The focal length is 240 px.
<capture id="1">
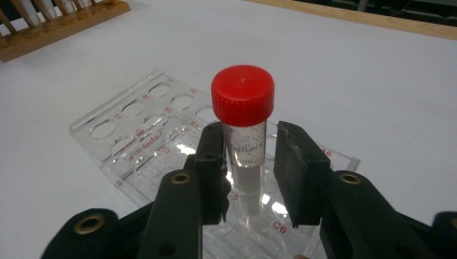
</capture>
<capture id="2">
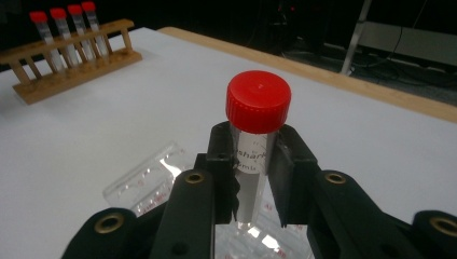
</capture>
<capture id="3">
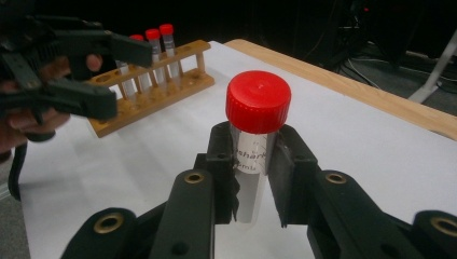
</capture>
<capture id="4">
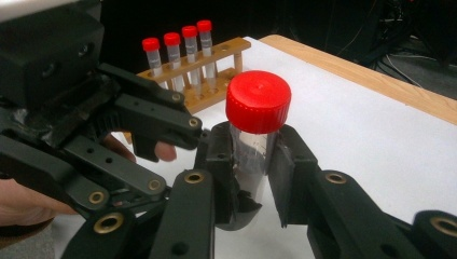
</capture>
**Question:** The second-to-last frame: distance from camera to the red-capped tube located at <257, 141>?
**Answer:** The red-capped tube located at <257, 141> is at a depth of 7.1 cm.

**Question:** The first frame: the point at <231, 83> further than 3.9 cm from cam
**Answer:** Yes

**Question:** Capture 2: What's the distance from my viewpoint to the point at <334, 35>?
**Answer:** From where the picture was taken, the point at <334, 35> is about 205.0 cm away.

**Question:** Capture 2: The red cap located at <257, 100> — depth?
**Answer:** The red cap located at <257, 100> sits 6.3 cm from the camera.

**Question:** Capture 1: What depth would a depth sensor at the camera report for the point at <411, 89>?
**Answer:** The distance between the lens and the point at <411, 89> is 25.7 cm.

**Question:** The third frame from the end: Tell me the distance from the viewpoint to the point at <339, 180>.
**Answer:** From the lens, the point at <339, 180> is about 6.7 cm away.

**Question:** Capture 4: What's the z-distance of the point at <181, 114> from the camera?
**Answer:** The point at <181, 114> is at a depth of 14.0 cm.

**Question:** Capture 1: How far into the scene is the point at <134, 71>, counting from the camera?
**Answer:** Relative to the camera, the point at <134, 71> sits at a depth of 32.3 cm.

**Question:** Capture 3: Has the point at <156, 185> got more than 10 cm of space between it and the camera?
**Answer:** Yes

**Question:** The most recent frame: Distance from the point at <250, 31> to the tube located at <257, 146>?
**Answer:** A straight line from the tube located at <257, 146> to the point at <250, 31> would be 155.3 cm long.

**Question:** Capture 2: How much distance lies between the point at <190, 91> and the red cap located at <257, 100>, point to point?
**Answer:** From the point at <190, 91> to the red cap located at <257, 100> it is 39.2 cm.

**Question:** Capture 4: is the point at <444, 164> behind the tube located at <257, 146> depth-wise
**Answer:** Yes

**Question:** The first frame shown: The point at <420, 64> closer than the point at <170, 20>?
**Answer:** Yes

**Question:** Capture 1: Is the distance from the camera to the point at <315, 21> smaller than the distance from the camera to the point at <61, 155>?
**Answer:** No

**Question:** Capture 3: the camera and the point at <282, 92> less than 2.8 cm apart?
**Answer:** No

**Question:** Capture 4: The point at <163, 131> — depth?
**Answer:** Relative to the camera, the point at <163, 131> sits at a depth of 14.3 cm.

